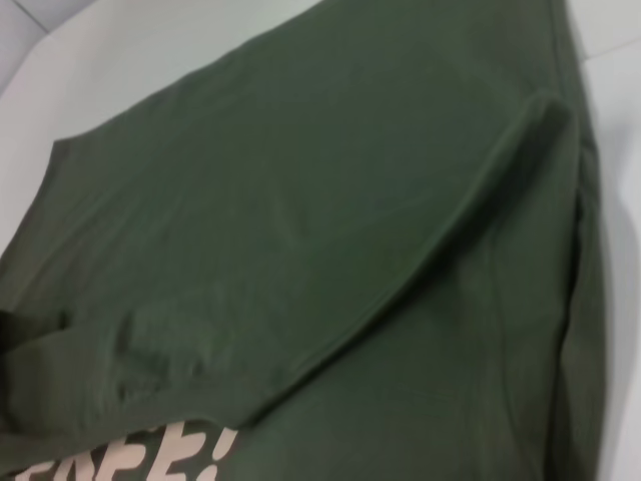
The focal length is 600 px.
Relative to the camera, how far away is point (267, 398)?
0.950 ft

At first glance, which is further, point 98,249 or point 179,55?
point 179,55

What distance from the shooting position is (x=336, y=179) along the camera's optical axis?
36.3 cm

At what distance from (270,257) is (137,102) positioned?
0.356 meters

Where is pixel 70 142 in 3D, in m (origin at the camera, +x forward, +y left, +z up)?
(0.671, 0.280, 0.110)

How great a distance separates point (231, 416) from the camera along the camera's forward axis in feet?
0.974

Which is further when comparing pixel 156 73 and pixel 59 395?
pixel 156 73

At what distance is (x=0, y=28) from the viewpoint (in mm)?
1023

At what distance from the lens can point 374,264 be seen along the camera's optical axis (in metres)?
0.301

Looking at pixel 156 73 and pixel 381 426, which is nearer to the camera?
pixel 381 426

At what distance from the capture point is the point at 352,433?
0.826 feet

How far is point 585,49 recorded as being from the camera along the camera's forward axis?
31.4 cm

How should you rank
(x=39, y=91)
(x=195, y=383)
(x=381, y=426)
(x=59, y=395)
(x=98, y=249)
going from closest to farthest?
(x=381, y=426), (x=195, y=383), (x=59, y=395), (x=98, y=249), (x=39, y=91)

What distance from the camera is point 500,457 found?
8.44 inches

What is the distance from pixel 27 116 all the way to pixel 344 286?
70.4cm

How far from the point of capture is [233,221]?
39.8cm

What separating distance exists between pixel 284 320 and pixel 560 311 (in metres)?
0.137

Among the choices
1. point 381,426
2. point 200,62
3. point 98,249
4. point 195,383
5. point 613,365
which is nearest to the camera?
point 613,365

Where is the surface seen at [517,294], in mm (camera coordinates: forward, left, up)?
(249, -78, -21)

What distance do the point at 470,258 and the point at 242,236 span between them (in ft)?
0.532

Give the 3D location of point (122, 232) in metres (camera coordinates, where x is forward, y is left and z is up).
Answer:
(0.478, 0.159, 0.008)

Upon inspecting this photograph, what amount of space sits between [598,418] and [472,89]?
0.198m
